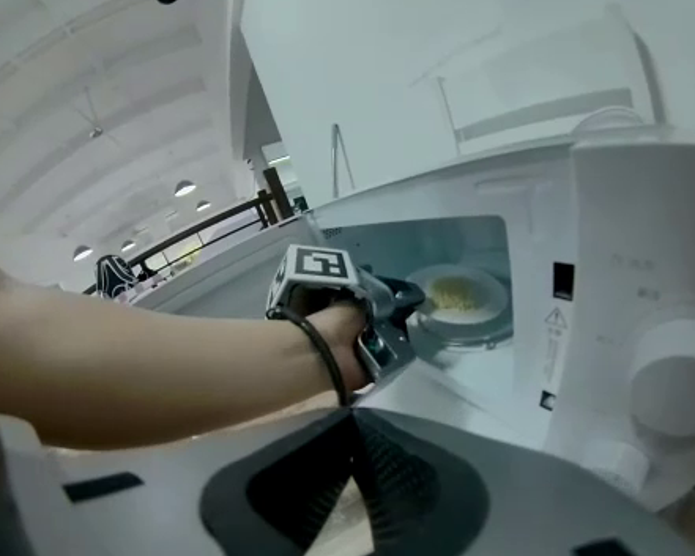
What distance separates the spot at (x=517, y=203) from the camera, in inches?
About 4.0 in.
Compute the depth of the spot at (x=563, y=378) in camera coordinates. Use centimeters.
About 10.7 cm.
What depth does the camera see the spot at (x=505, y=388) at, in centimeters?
About 20.4 cm.
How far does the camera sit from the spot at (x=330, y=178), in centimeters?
About 104.7 cm.
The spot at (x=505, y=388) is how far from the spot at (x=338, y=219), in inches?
About 10.4 in.
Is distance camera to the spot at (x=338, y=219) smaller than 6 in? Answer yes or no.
No.
